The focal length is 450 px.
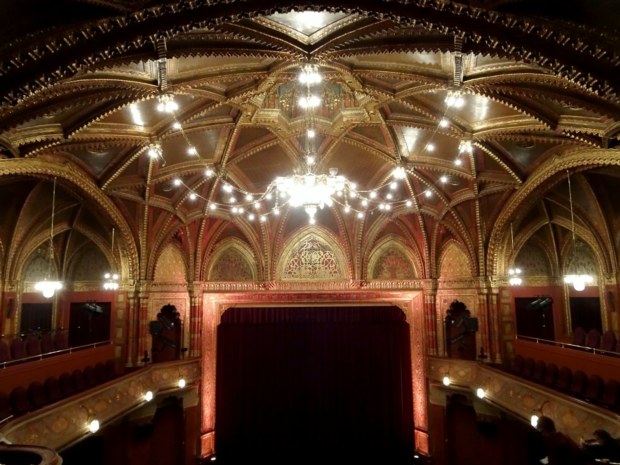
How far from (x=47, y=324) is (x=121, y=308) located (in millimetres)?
4498

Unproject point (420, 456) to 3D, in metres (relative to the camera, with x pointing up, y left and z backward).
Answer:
(-7.80, -3.84, -15.57)

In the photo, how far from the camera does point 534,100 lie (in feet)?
26.2

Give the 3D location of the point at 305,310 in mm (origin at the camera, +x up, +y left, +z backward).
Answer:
(-2904, 152, -16594)

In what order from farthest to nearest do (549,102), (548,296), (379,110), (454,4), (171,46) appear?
(548,296), (379,110), (549,102), (171,46), (454,4)

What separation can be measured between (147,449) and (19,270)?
7344 mm

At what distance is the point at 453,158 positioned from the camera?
12.0 meters

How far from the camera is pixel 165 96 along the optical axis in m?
7.41

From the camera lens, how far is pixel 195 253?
1619 centimetres

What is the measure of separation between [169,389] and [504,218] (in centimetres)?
1181

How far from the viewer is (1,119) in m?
6.09

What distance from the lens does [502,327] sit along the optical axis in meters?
14.0

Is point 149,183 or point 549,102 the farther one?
point 149,183

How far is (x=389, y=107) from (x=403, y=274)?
752 cm

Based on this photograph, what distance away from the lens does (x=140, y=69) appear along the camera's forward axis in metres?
7.23

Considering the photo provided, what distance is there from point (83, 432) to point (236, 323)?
24.3 feet

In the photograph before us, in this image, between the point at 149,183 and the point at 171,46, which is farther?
the point at 149,183

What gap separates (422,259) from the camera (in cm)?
1596

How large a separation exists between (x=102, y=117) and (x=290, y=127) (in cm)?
519

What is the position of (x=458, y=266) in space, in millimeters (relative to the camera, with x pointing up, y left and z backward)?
(-1168, -5063, -15242)

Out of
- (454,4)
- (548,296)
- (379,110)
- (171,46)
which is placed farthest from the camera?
(548,296)

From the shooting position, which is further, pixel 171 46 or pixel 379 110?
pixel 379 110

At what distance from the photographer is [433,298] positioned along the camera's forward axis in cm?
1575
